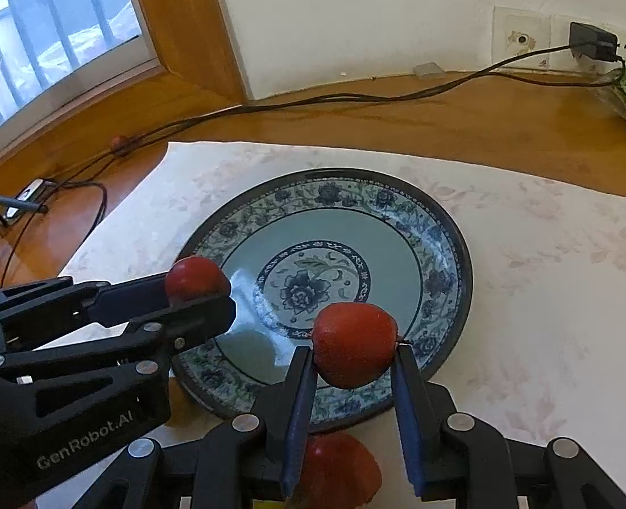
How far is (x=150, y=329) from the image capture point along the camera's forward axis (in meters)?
0.116

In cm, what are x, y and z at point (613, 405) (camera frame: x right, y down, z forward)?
(14.3, 7.3, 11.1)

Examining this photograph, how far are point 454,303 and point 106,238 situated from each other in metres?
0.295

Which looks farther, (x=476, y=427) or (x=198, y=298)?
(x=198, y=298)

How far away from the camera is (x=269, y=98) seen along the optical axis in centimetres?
43.4

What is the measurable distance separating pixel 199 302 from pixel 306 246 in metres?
0.092

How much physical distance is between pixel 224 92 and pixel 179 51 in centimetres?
8.6

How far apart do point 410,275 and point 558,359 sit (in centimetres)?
9.3

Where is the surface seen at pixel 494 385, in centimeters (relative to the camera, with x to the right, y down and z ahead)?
(8.4, 6.2, 14.1)

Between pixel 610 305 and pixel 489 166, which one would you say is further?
pixel 489 166

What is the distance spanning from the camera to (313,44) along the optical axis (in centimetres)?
38.2

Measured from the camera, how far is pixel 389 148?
0.297 metres

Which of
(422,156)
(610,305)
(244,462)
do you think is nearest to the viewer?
(244,462)

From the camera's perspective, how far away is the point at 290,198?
24.5 cm

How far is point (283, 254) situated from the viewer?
21.8cm

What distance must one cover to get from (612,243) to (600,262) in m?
0.023

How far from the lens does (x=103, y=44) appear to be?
0.550 m

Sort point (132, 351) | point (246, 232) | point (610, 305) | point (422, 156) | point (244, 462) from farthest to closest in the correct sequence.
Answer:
point (422, 156), point (246, 232), point (610, 305), point (132, 351), point (244, 462)

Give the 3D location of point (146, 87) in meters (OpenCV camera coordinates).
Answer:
(-0.229, -0.222, 0.397)

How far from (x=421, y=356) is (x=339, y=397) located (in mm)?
41

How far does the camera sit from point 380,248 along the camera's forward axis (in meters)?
0.204

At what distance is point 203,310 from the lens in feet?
0.466

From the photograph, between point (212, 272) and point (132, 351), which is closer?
point (132, 351)
